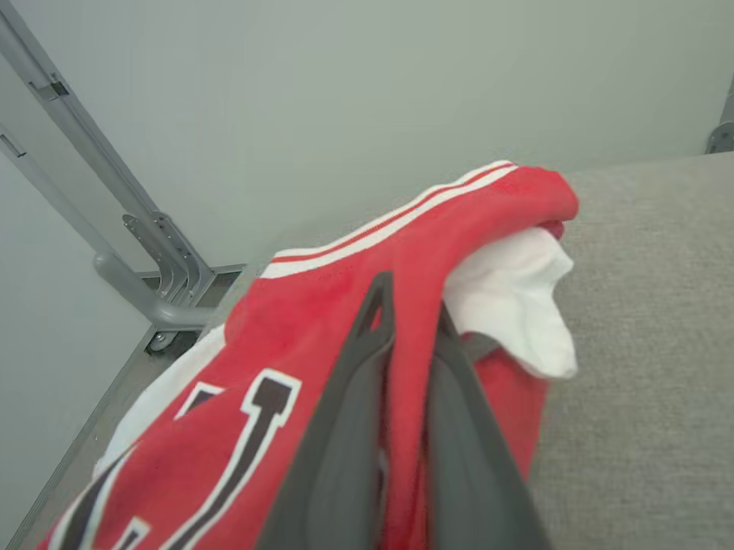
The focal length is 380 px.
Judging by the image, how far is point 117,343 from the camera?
2.233ft

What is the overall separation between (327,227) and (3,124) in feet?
1.79

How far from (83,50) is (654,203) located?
741 mm

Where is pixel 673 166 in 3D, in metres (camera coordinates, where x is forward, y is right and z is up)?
(0.249, 0.221, 0.079)

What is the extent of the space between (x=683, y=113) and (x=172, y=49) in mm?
722

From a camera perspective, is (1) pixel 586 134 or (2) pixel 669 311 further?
(1) pixel 586 134

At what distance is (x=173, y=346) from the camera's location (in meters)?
0.78

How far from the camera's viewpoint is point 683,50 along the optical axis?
1.372ft

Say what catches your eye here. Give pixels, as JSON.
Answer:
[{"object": "garment", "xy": [437, 221]}]

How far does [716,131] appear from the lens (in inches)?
18.67

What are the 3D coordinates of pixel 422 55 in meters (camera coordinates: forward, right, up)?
(0.479, 0.074, 0.292)

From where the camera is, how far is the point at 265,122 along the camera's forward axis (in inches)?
22.94

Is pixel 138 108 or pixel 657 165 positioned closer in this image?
pixel 657 165

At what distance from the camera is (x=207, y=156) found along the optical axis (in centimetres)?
64.5

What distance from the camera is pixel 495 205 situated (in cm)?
11.3

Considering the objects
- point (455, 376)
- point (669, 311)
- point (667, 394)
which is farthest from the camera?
point (669, 311)

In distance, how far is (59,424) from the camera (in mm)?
579

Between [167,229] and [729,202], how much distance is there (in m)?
0.85
